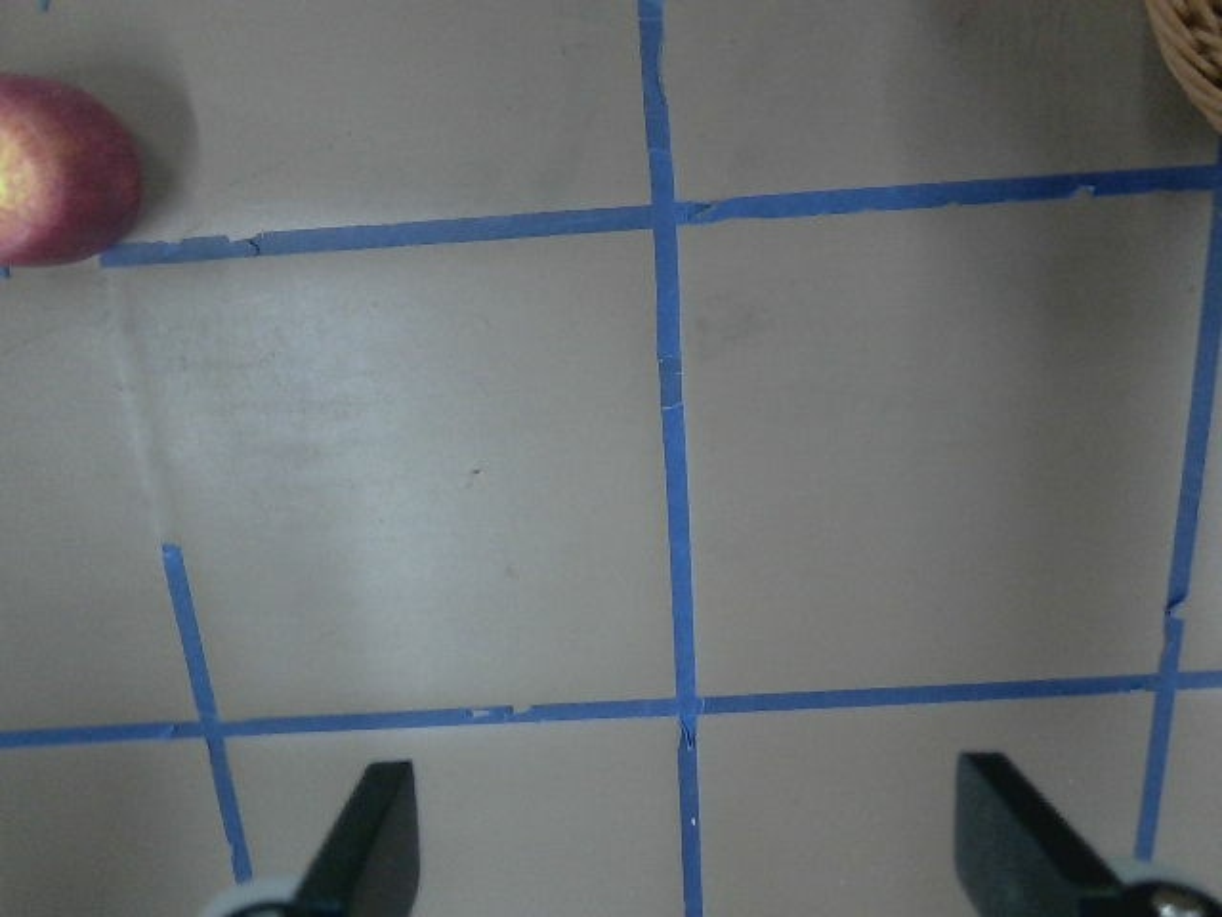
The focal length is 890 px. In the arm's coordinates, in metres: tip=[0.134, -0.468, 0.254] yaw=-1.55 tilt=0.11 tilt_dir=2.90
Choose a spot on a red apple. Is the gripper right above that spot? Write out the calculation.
Red apple: pixel (69, 163)
Spot straight below the gripper: (656, 464)
Offset right in the image ≈ -0.217 m
Offset up in the image ≈ 0.133 m
Image right, in the arm's axes = (cos(yaw), sin(yaw)) = (cos(-1.55), sin(-1.55)) = (0.021, -1.000)
Image up, in the arm's axes = (-sin(yaw), cos(yaw)) = (1.000, 0.021)
Move = offset right · image right + offset up · image up = -0.217 · (0.021, -1.000) + 0.133 · (1.000, 0.021) = (0.128, 0.220) m
New position = tip + move = (0.134, -0.468) + (0.128, 0.220) = (0.262, -0.248) m
Distance to move = √(0.128² + 0.220²) = 0.255 m
Lined up (within 0.02 m)? 0.255 ≥ 0.02, so no
